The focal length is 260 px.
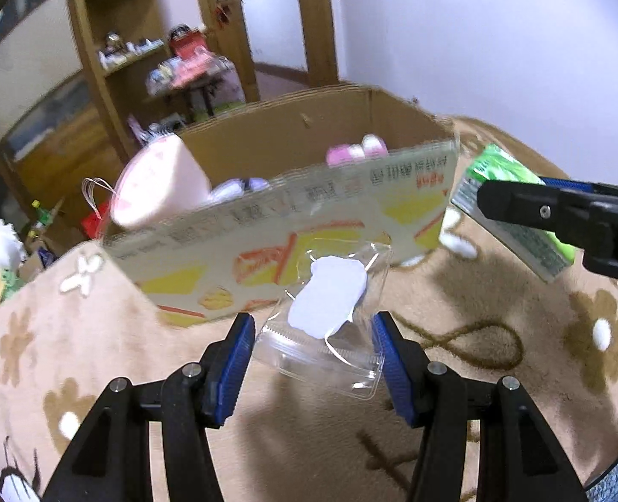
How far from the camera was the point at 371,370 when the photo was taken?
101mm

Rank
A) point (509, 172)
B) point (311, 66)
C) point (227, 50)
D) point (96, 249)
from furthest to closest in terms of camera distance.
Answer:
point (311, 66) → point (227, 50) → point (96, 249) → point (509, 172)

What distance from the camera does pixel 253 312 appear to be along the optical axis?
0.206 meters

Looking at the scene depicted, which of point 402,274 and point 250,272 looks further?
point 402,274

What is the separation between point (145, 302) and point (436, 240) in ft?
0.911

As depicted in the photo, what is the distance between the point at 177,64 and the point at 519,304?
128.4 cm

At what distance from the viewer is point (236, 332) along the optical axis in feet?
0.317

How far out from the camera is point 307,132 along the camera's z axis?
256 millimetres

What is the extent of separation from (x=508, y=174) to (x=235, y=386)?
0.151 meters

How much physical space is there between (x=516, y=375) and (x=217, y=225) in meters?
0.230

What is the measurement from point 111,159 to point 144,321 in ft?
3.921

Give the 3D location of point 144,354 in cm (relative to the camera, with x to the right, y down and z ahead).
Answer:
(-14.4, 9.0, 18.5)

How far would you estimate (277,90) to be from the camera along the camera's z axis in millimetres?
1770

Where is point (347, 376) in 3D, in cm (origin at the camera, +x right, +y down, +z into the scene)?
(1.6, 5.3, 10.1)

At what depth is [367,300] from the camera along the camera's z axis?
117 mm

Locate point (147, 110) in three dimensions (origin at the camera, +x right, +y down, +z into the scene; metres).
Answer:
(-0.841, -0.725, 1.034)

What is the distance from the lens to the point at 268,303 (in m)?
0.212

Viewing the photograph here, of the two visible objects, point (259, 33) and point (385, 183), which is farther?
point (259, 33)

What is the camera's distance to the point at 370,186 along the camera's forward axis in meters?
0.151

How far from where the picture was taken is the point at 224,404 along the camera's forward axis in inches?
2.64

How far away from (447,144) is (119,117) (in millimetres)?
1283

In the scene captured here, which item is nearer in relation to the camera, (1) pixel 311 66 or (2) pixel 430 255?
(2) pixel 430 255

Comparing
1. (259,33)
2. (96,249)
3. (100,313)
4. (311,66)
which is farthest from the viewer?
(259,33)
